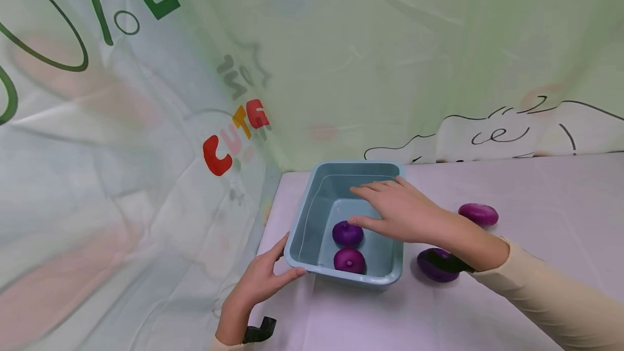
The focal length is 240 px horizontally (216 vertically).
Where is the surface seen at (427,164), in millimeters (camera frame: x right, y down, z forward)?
(365, -39, 790)

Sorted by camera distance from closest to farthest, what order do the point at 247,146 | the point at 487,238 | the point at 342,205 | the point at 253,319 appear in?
the point at 487,238, the point at 253,319, the point at 247,146, the point at 342,205

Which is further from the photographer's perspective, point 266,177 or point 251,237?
point 266,177

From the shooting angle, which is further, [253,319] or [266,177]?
[266,177]

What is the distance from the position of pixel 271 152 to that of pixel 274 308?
0.505 metres

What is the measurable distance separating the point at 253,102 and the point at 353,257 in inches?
20.78

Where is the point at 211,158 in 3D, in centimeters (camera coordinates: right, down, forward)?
(-23.5, -4.4, 54.5)

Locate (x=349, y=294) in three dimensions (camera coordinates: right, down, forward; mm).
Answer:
(90, 315, 585)

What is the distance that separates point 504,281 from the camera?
295 mm

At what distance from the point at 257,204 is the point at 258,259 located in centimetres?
26.4

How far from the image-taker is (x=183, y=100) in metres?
0.479

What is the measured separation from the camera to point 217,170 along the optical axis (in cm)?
56.1

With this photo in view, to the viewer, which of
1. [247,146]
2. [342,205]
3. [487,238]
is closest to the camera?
[487,238]

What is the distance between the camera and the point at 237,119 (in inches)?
24.98

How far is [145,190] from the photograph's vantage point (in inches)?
14.91

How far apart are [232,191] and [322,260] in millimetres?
311

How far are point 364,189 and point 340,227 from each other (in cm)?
25.3

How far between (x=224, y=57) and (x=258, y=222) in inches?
20.07

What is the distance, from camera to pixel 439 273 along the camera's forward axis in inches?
20.78

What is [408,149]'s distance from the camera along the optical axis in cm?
76.2

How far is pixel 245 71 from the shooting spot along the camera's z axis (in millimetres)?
594

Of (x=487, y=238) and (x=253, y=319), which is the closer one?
(x=487, y=238)

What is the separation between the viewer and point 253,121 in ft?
2.352
